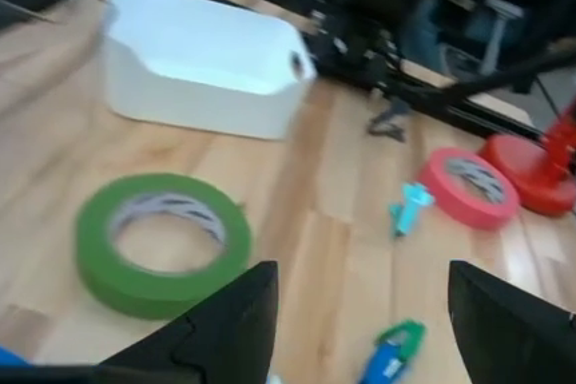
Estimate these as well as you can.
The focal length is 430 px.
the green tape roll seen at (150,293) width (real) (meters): 0.113
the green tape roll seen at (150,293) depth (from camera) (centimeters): 26.8
